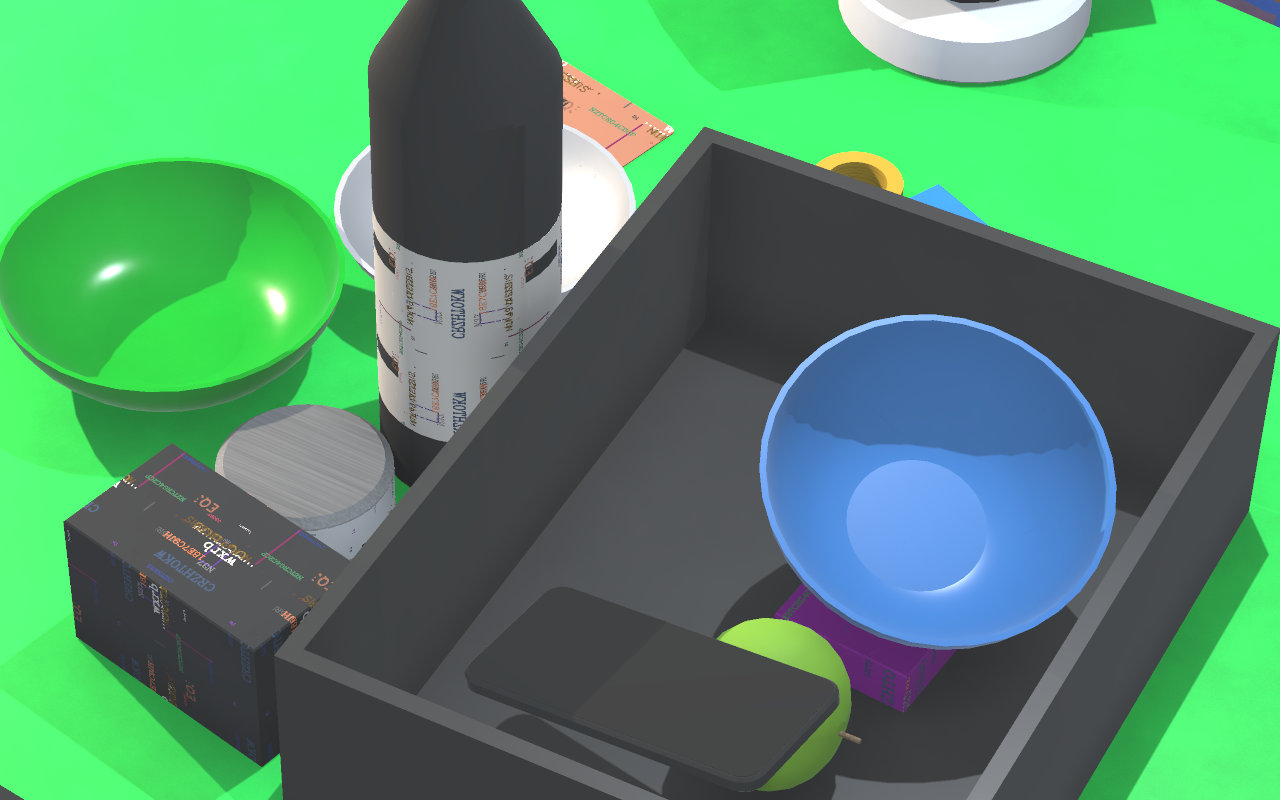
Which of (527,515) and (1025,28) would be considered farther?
(1025,28)

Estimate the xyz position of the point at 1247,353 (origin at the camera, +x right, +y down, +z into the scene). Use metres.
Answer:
(0.279, -0.021, 1.860)

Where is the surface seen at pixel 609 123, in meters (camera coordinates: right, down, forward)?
(-0.016, -0.147, 2.157)

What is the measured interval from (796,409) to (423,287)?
7.10 inches

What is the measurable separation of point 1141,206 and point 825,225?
23.4cm

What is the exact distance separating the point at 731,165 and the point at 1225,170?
0.318 metres

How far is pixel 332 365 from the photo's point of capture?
2.018 metres

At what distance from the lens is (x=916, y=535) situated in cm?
187.8

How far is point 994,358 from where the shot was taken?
73.81 inches

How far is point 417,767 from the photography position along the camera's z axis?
5.618 feet

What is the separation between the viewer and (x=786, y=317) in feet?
6.604

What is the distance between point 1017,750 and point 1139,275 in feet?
1.509

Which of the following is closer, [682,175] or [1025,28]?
[682,175]

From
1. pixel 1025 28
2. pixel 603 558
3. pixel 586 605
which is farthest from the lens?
pixel 1025 28

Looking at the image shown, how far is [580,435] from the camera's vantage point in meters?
1.934

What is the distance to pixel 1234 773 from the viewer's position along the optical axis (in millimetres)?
1834

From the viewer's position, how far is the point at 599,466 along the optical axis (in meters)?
1.965
